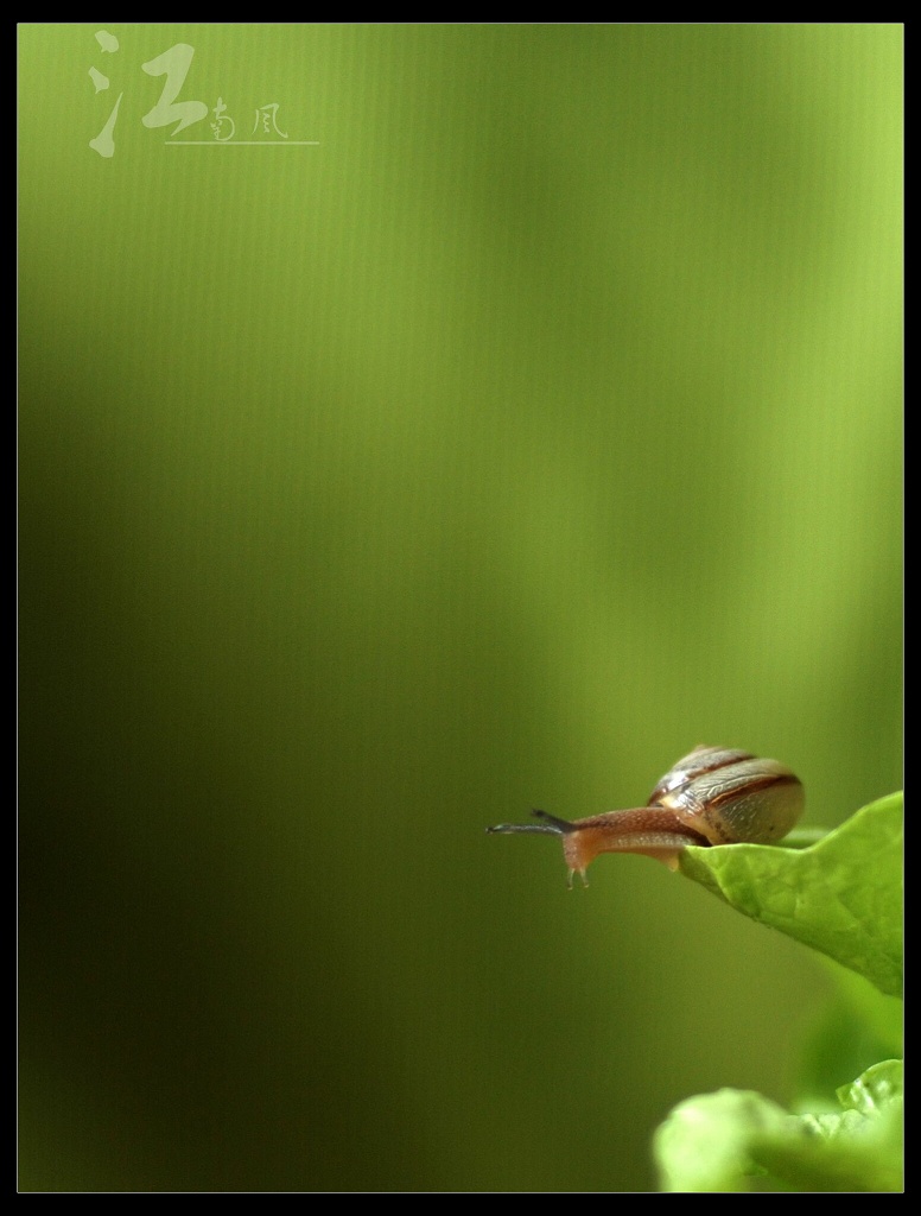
Quick one: depth of the green leaf at column 785, row 1141?
13.4 cm
